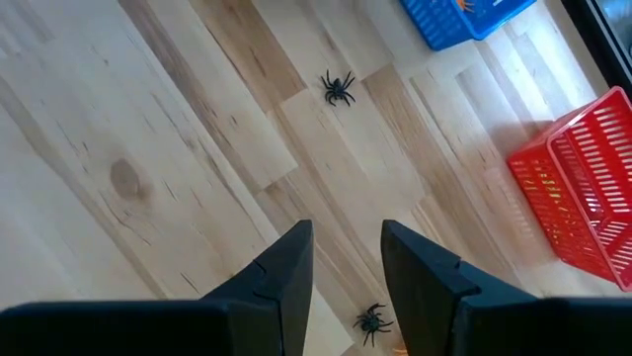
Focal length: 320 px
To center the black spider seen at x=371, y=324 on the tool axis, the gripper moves 3.1 centimetres right and 15.0 centimetres down.
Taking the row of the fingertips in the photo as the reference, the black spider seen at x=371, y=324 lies below it.
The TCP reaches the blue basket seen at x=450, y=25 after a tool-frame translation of 9.6 centimetres right, 8.2 centimetres up and 19.7 centimetres forward.
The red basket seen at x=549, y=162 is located 24.8 centimetres from the end effector's fingertips.
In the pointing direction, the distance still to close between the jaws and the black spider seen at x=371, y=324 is 10.9 centimetres.
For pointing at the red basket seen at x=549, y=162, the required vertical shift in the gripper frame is down.
